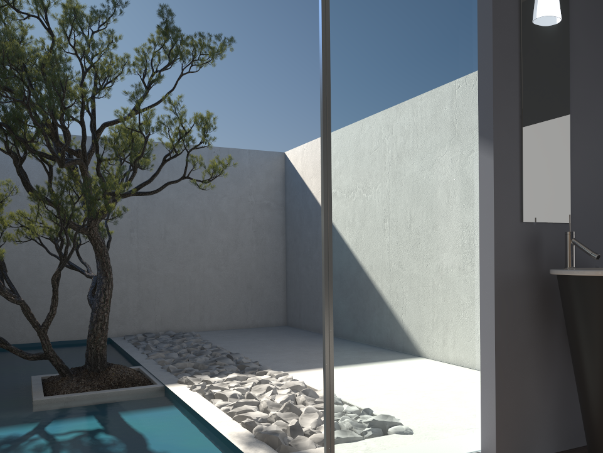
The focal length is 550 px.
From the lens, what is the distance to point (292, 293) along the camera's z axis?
860 cm

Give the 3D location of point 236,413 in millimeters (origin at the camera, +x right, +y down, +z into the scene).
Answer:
(-431, 1247, 3621)

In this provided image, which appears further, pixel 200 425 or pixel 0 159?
pixel 0 159

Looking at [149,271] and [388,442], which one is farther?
[149,271]

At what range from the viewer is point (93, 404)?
415 centimetres

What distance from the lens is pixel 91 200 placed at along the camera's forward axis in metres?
4.05

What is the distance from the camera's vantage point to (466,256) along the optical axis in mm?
2814

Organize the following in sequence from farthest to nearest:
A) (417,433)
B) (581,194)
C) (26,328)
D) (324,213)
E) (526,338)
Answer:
(26,328) > (581,194) > (526,338) > (417,433) > (324,213)

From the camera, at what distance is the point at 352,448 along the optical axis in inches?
96.6

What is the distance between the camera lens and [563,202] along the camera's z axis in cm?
297

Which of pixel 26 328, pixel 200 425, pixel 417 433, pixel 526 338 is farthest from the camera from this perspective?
pixel 26 328

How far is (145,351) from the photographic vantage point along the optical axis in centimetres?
620

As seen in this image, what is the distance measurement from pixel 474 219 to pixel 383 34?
1010 millimetres

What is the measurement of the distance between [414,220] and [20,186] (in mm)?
6158

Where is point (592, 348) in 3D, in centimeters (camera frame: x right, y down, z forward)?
(128, 54, 242)

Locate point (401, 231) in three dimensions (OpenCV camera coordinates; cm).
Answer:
(47, 3, 264)

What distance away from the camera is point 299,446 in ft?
9.86

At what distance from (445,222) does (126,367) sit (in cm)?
338

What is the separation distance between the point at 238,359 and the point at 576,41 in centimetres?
402

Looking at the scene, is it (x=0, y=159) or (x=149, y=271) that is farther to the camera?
(x=149, y=271)

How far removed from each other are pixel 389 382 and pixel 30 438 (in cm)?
231

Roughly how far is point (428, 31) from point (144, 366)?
13.5ft

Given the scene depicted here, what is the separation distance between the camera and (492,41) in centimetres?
281
